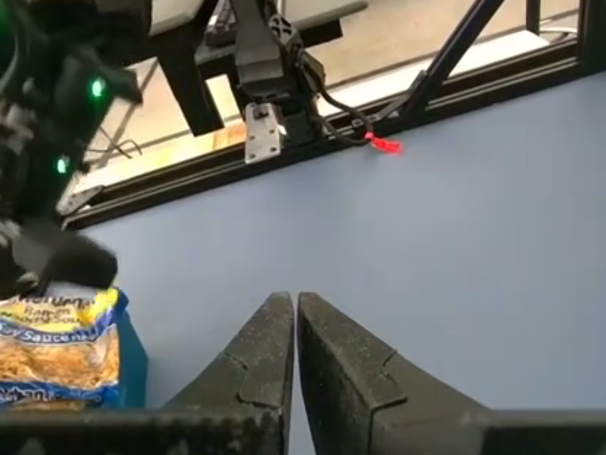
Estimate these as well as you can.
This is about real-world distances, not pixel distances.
<question>How far off is the spot at pixel column 349, row 416 from the spot at pixel column 439, row 69?</question>
<answer>56.7cm.</answer>
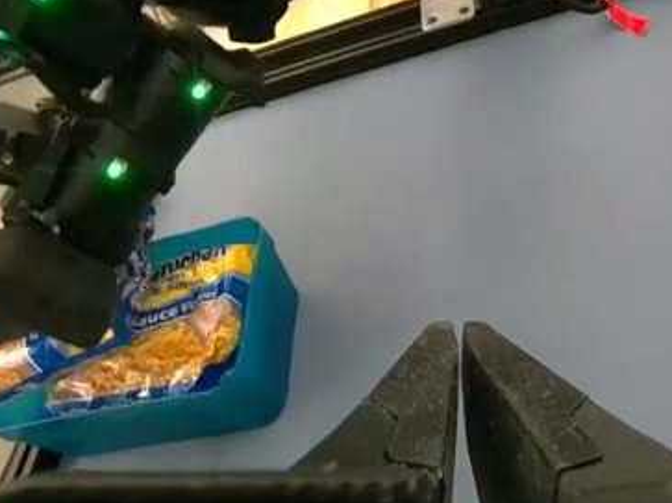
<question>How far off is the spot at pixel column 348, row 108 from the spot at pixel column 37, row 10?</question>
<answer>31.4cm.</answer>
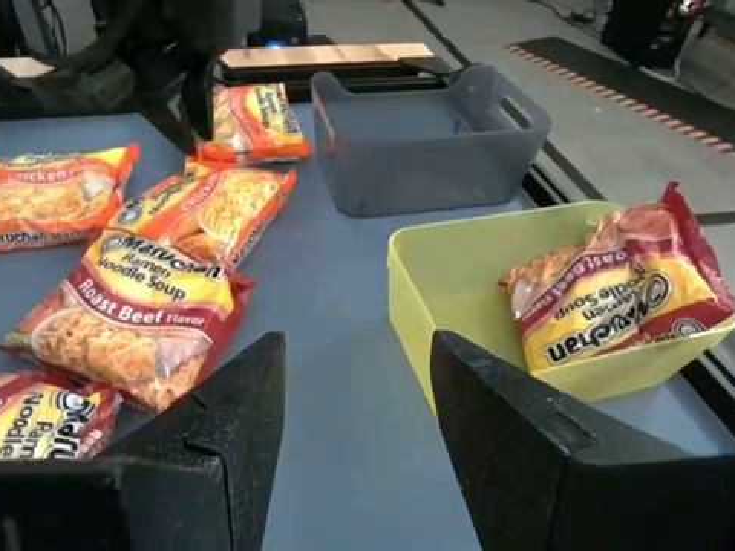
<question>How far off is the spot at pixel column 536, row 415 from the spot at pixel column 570, row 410?</question>
<answer>0.5cm.</answer>
